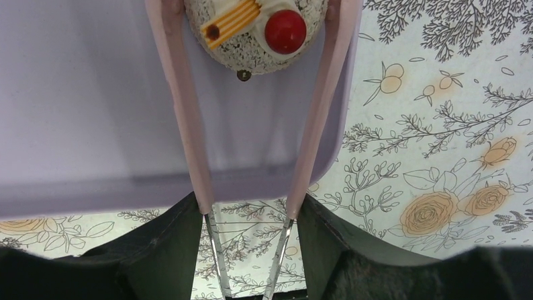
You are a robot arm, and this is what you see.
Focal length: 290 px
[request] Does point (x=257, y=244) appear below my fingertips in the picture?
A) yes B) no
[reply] A) yes
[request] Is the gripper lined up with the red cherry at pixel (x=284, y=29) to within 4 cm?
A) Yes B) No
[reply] B) No
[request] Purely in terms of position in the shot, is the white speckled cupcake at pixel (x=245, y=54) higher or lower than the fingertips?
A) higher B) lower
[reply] A) higher
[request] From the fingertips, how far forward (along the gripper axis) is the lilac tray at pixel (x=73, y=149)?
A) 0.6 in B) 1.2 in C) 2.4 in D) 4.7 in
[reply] A) 0.6 in
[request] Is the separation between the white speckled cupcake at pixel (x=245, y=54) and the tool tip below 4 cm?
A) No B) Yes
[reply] A) No
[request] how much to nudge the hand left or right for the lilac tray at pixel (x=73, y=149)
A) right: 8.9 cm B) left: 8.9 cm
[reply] B) left: 8.9 cm
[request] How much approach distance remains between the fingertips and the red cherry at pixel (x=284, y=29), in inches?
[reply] 0.4 in.
